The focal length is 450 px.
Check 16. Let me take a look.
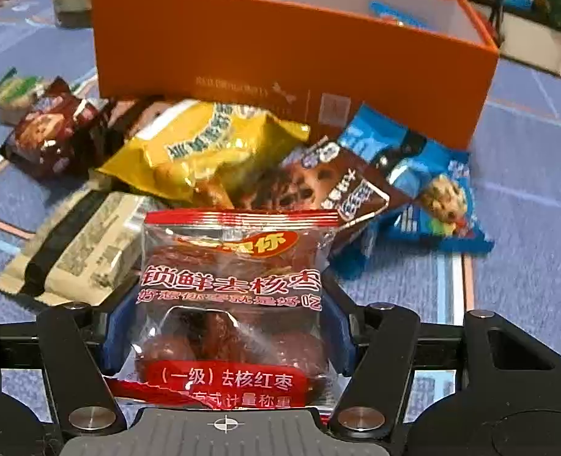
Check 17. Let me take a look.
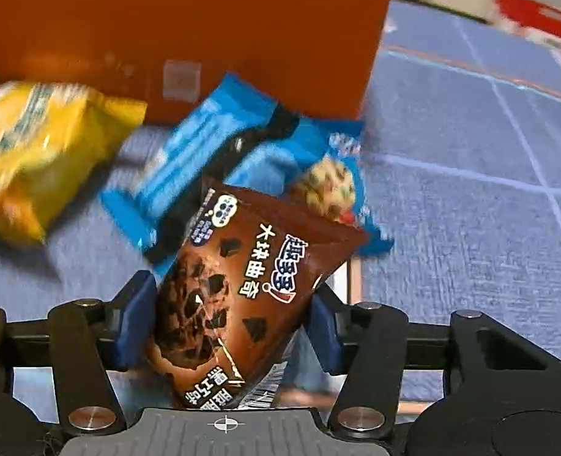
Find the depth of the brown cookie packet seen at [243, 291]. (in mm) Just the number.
126

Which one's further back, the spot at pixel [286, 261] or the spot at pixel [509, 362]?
spot at pixel [286, 261]

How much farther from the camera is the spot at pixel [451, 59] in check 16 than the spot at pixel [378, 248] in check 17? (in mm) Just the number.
42

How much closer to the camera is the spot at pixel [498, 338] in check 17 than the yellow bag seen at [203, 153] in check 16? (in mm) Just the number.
170

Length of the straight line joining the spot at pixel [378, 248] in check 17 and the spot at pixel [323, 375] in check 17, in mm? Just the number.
71

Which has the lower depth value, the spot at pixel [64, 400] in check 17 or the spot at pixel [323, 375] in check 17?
spot at pixel [64, 400] in check 17

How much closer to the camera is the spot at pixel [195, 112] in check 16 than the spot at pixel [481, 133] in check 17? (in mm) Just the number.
45

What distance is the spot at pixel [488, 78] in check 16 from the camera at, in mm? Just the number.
265

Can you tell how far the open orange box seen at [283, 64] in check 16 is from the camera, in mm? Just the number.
289

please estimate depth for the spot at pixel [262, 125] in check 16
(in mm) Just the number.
271

